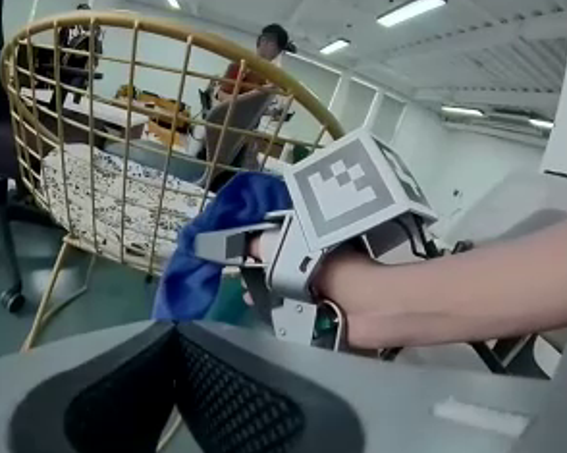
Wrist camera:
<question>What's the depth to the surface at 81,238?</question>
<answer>It's 33.6 centimetres away.</answer>
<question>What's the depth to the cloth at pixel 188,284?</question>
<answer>It's 28.0 centimetres away.</answer>
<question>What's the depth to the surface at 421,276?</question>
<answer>It's 18.8 centimetres away.</answer>
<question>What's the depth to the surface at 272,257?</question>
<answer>It's 22.1 centimetres away.</answer>
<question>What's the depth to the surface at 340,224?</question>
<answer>It's 18.3 centimetres away.</answer>
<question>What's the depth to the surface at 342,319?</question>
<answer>It's 20.8 centimetres away.</answer>
